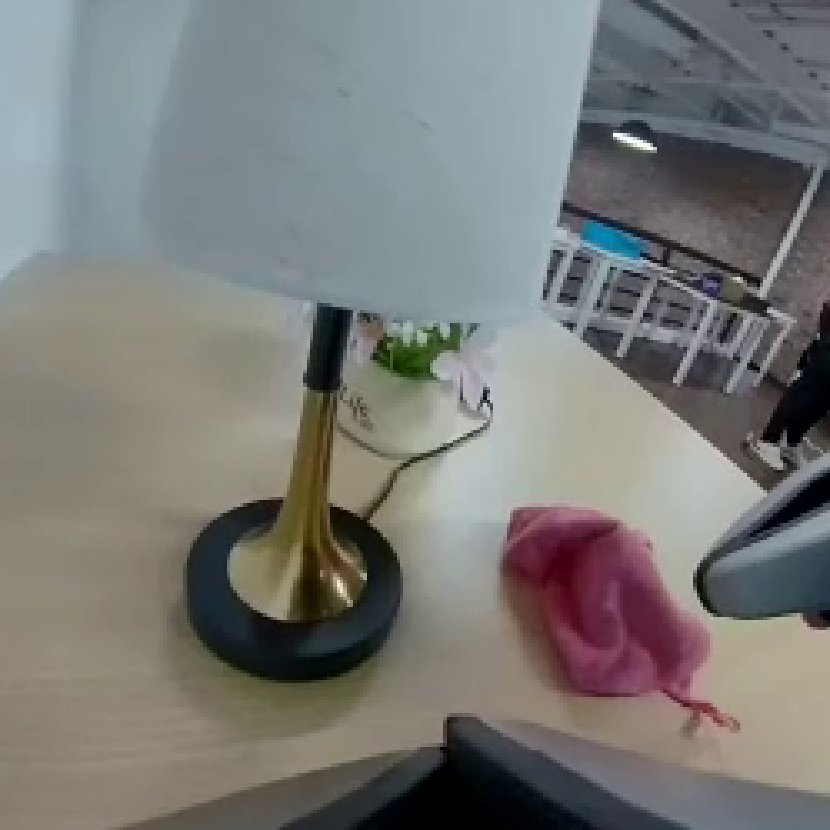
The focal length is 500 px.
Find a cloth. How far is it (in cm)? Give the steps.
Position in the image: (605, 601)
Edges: (554, 657), (671, 593)
Apparent size = √((671 − 554)² + (657 − 593)²) = 133 px
Actual size ≈ 8.6 cm
Distance from the camera = focal length × actual size ÷ apparent size = 500 × 8.6 ÷ 133 = 32.3 cm
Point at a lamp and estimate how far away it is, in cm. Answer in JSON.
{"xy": [368, 31], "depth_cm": 9.9}
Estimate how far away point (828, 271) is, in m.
4.210
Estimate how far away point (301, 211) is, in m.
0.118
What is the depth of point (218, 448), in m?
0.398
